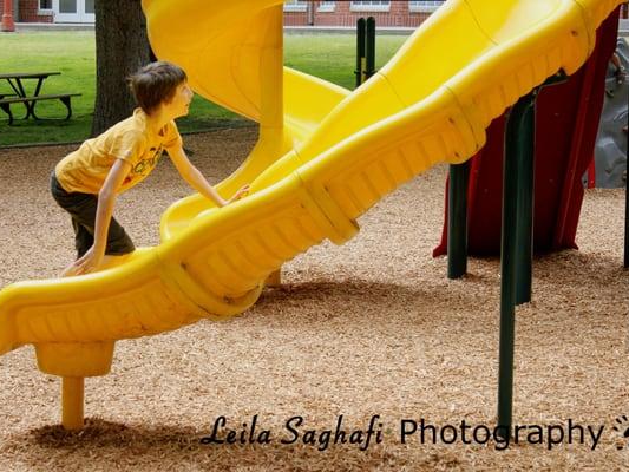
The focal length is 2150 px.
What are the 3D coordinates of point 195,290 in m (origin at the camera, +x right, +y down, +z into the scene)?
(-0.36, 0.17, 6.51)

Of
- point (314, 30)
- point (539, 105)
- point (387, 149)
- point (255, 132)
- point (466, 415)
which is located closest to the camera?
point (387, 149)

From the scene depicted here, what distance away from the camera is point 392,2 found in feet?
237

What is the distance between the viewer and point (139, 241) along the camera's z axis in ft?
44.4

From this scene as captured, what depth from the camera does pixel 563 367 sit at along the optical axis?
8353 millimetres

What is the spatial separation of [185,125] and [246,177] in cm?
1580

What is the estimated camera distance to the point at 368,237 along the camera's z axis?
13.8 metres

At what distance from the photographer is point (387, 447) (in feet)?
22.4

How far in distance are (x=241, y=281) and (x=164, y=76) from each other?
2.53 feet

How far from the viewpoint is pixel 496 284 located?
445 inches

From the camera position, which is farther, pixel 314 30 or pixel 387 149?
pixel 314 30

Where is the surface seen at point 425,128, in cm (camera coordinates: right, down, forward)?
(31, -31, 609)

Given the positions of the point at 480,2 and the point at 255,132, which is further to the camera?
the point at 255,132

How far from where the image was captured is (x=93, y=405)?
7778mm

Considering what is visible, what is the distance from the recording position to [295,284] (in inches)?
446

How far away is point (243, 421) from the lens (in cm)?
734

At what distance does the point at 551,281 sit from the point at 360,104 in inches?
108

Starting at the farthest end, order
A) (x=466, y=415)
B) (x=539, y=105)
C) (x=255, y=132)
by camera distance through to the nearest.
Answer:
(x=255, y=132), (x=539, y=105), (x=466, y=415)

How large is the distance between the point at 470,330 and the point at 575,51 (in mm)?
3423

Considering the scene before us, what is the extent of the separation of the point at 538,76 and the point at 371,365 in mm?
2594

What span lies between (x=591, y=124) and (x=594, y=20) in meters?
6.01

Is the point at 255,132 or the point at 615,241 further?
the point at 255,132

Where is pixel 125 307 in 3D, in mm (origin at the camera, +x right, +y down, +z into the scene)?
(-591, 223, 6718)
